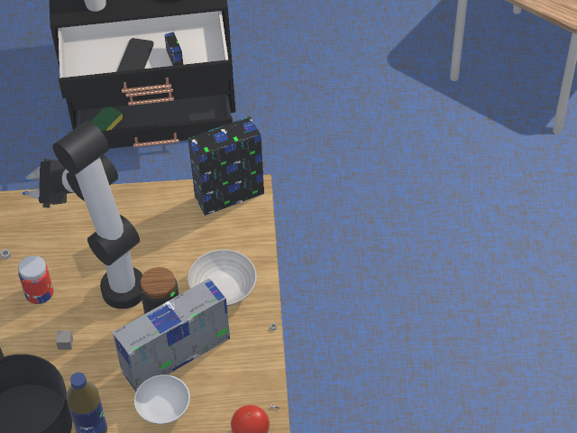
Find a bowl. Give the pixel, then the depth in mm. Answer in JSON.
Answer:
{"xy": [225, 273], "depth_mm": 3004}

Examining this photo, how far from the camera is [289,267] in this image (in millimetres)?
3922

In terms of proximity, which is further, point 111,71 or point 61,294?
point 111,71

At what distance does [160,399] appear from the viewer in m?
2.814

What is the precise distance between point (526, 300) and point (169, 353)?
1.383 m

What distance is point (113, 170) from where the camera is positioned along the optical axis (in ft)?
9.361

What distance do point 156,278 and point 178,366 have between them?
194 millimetres

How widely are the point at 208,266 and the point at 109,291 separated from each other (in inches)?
8.90

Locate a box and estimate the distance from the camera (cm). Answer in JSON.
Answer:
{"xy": [226, 165], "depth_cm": 300.8}

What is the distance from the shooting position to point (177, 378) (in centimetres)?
281.2

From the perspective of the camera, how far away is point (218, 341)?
2.884 meters

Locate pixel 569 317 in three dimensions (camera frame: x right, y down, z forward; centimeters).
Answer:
(78.4, 28.1, 379.9)

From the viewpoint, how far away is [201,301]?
109.44 inches

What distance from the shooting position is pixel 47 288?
2.939 metres

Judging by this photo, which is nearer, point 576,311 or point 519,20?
point 576,311

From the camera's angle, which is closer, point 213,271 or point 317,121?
point 213,271

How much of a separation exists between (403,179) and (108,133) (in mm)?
906

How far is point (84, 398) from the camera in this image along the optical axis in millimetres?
2639

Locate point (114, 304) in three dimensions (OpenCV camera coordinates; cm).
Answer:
(-37.5, 19.0, 294.2)
